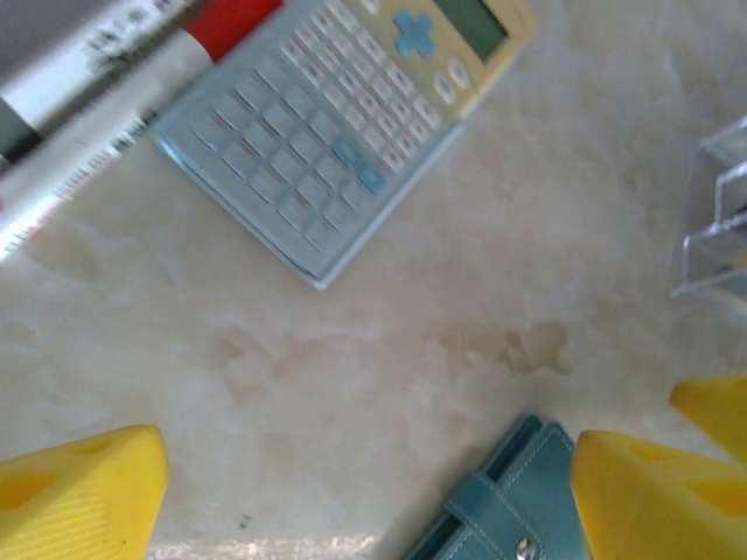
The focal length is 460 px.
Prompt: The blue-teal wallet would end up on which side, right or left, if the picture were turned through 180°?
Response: Left

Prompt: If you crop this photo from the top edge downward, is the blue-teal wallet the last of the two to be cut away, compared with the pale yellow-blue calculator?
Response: Yes

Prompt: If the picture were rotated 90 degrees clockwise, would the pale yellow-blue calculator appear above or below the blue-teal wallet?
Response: Above

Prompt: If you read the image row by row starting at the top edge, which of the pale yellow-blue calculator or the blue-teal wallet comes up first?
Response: The pale yellow-blue calculator

